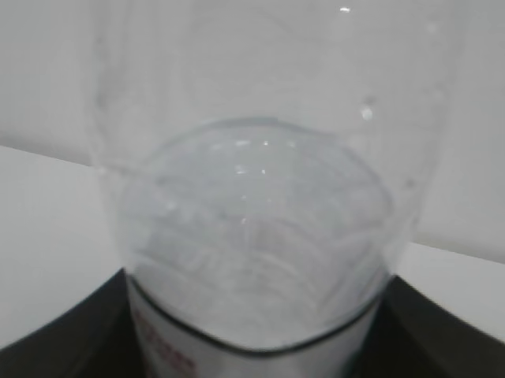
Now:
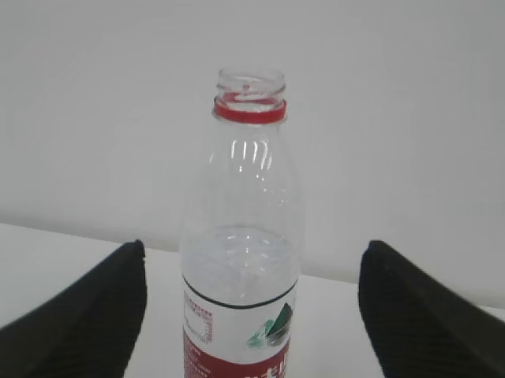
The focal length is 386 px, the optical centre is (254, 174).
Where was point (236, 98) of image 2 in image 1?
out of view
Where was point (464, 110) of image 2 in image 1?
out of view
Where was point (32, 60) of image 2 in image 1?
out of view
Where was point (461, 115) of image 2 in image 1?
out of view
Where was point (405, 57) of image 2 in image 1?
out of view
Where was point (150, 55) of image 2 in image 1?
out of view
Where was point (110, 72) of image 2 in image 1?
out of view
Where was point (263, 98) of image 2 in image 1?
out of view
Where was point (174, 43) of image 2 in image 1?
out of view
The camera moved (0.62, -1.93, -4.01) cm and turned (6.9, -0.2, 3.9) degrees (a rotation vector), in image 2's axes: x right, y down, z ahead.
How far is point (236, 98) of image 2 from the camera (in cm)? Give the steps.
In image 1: out of view, so can't triangulate
Depth by eye ≈ 16.2 cm
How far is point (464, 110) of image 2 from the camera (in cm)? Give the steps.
In image 1: out of view, so can't triangulate
Depth by eye ≈ 31.3 cm
